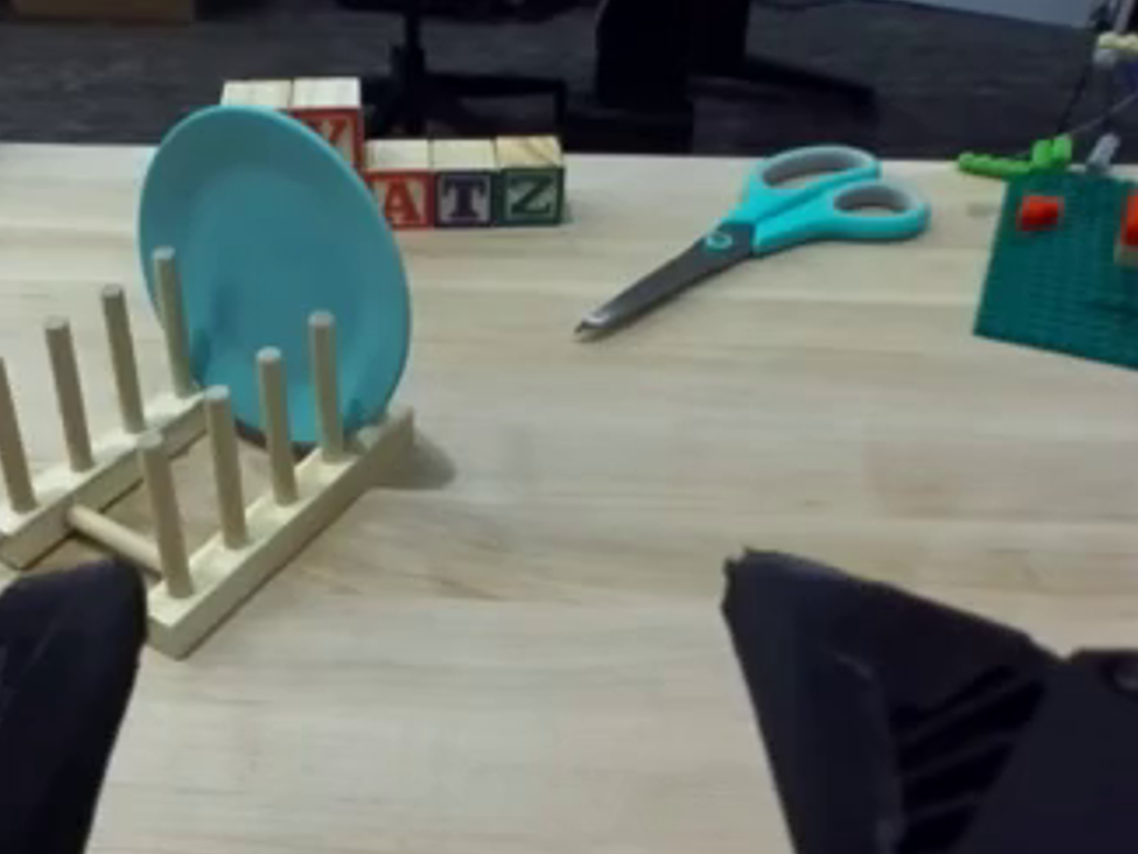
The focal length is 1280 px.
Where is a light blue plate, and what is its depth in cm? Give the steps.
Pixel: (260, 211)
Edge pixels: (197, 113), (355, 429)
Span in pixels = sqrt((355 - 197)**2 + (429 - 113)**2) = 353 px
Actual span ~ 11.2 cm
Depth = focal length * actual span / span in pixels = 1280 * 11.2 / 353 = 40.6 cm
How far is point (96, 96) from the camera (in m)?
2.78
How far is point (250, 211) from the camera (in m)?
0.42
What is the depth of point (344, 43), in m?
2.98
